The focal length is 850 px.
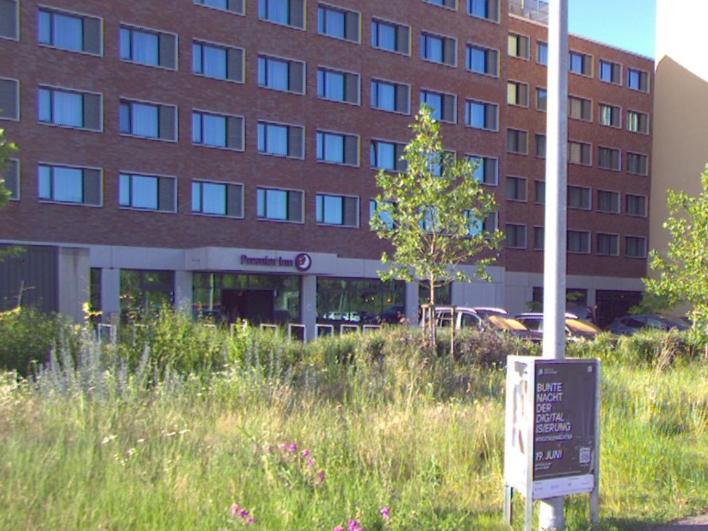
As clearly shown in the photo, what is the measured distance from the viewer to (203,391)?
9.66 meters

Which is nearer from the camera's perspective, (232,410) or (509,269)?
(232,410)

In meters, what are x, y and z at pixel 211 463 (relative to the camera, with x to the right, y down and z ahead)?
(-1.02, 1.37, 6.12)

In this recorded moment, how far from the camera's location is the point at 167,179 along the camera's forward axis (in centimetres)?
3843

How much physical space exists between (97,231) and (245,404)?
95.3 feet

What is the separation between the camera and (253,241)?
40.6 m

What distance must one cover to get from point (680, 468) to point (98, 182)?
33.1 metres

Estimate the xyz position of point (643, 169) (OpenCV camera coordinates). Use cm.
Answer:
(2177, -686, 6350)

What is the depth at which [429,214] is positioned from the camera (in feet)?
56.6

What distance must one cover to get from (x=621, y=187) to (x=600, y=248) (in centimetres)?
486

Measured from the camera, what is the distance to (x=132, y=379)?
1065 centimetres

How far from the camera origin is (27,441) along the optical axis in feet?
20.8

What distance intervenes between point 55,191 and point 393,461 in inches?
1219

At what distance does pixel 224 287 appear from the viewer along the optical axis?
43217mm

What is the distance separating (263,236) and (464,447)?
1302 inches

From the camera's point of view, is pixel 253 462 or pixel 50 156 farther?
pixel 50 156

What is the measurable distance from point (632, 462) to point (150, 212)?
107 ft

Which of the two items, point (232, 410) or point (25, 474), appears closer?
point (25, 474)

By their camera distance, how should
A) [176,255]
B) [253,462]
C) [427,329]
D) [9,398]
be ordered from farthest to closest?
[176,255]
[427,329]
[9,398]
[253,462]

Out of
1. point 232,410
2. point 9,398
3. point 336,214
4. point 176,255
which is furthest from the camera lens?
point 336,214

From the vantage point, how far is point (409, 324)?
18.6 meters

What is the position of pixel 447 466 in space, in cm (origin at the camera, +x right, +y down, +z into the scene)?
(91, 186, 809)

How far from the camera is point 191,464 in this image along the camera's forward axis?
5812 mm
